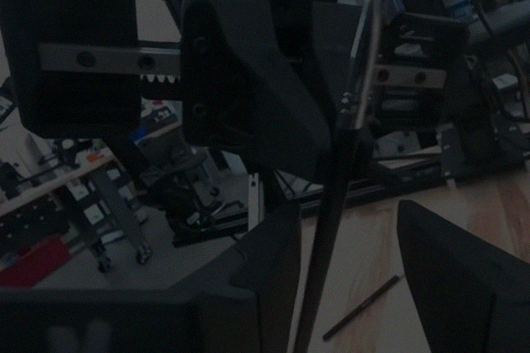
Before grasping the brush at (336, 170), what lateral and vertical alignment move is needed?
Left 4 millimetres, up 16 millimetres.
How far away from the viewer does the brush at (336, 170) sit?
Around 98 millimetres.
